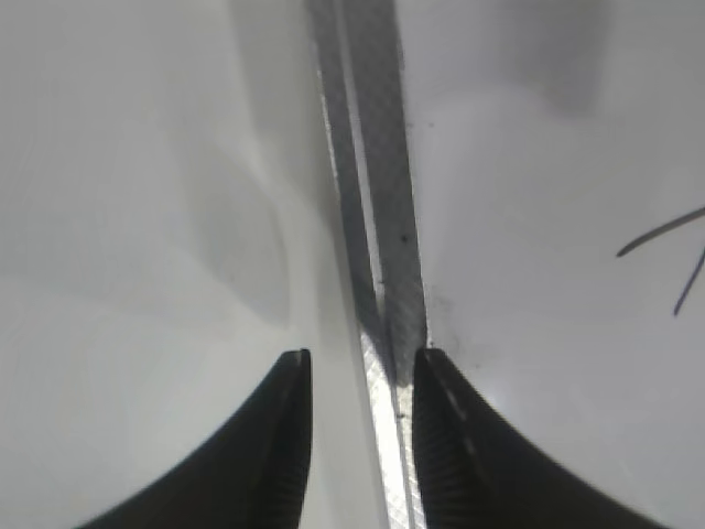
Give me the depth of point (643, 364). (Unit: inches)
roughly 6.7 inches
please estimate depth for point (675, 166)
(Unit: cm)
roughly 14.9 centimetres
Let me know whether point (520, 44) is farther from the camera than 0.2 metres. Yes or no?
no
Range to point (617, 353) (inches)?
roughly 6.6 inches
